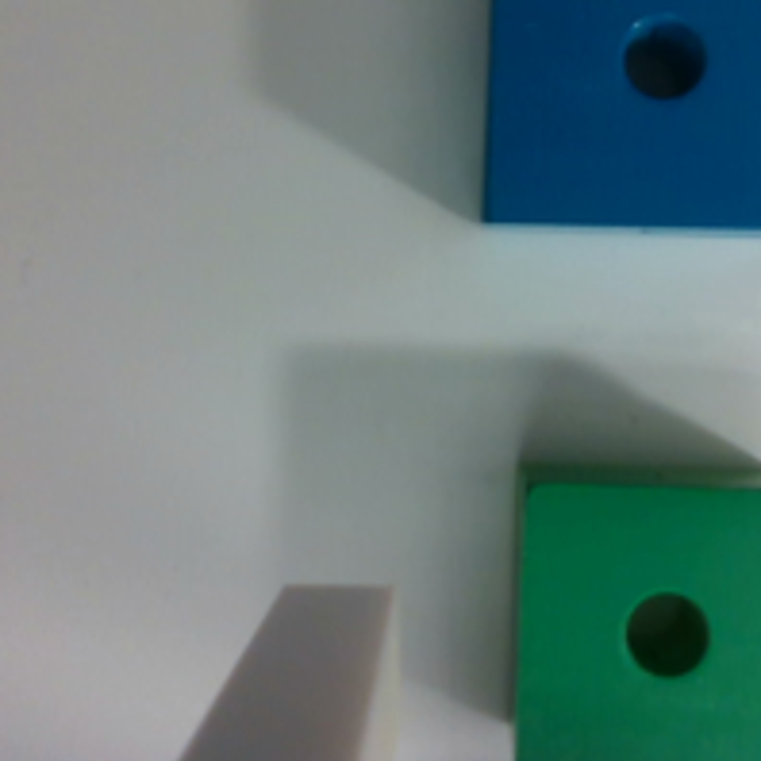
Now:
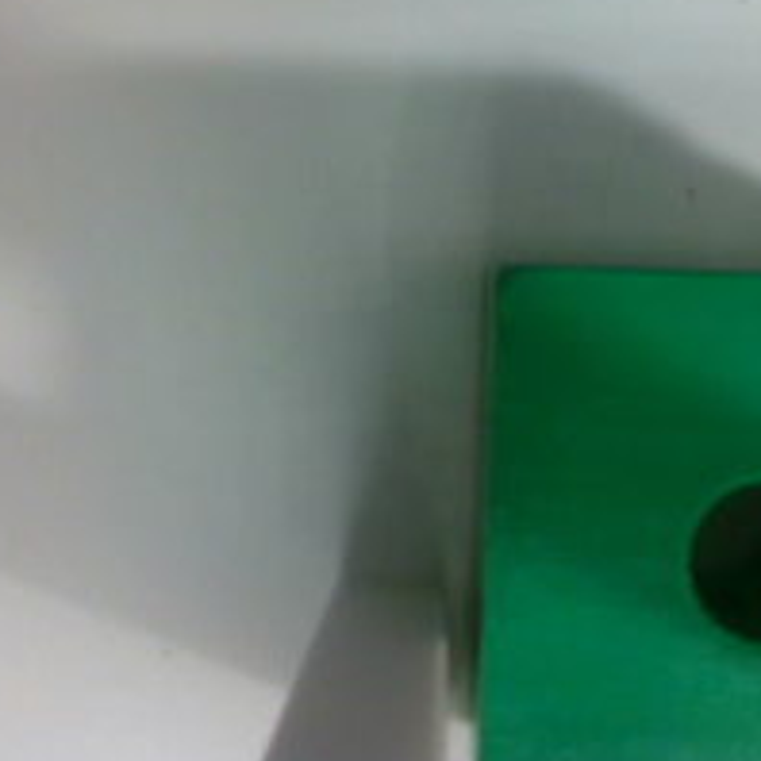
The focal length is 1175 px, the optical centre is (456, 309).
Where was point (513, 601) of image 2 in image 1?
[534, 656]
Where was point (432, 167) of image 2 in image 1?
[488, 404]
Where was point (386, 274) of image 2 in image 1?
[461, 465]
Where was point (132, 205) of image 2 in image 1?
[319, 426]
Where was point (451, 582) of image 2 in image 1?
[497, 641]
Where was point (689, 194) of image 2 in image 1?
[634, 420]
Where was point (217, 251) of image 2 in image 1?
[366, 452]
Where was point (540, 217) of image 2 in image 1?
[549, 432]
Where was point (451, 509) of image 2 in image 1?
[498, 599]
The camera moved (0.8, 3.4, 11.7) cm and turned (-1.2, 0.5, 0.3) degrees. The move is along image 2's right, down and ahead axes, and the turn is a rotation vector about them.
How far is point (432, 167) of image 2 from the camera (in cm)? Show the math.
Match in image 1: (488, 404)
Lens distortion: small
Without the rotation = (488, 404) rotated by (1.2, -0.5, -0.3) degrees = (478, 379)
Parallax in y = 379 - 167 = 212 px
Pixels from centre = 379 - 309 = 70 px
Depth = (focal length · move down - pixels from centre · move ahead) / parallax = (1175 · 3.4 - 70 · 11.7) / 212 = (3995 - 819) / 212 = 3176 / 212 = 15.0 cm
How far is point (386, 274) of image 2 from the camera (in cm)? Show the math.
Match in image 1: (461, 465)
Lens distortion: small
Without the rotation = (461, 465) rotated by (1.2, -0.5, -0.3) degrees = (451, 440)
Parallax in y = 440 - 274 = 166 px
Pixels from centre = 440 - 309 = 131 px
Depth = (focal length · move down - pixels from centre · move ahead) / parallax = (1175 · 3.4 - 131 · 11.7) / 166 = (3995 - 1532.7) / 166 = 2462.3 / 166 = 14.8 cm
